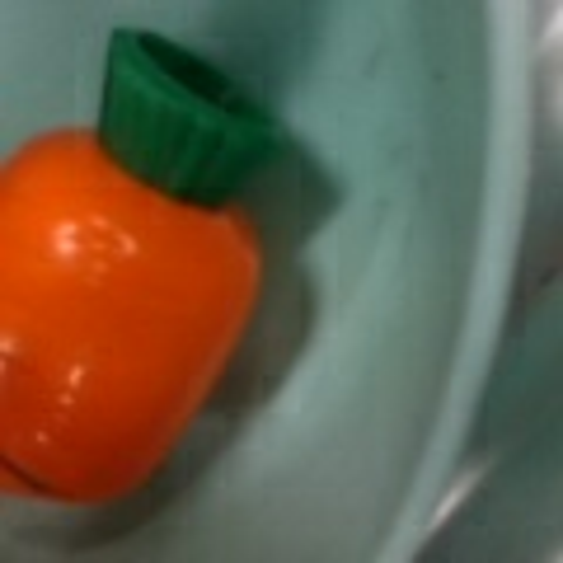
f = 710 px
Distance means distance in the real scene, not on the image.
I'm wondering how far point (199, 147) is from point (119, 518).
Answer:
2.2 in.
how far apart point (424, 91) and point (293, 129)
Answer:
1.0 in.
Which sits closer to the camera, point (424, 91) or point (288, 161), in this frame?
Answer:
Point (424, 91).
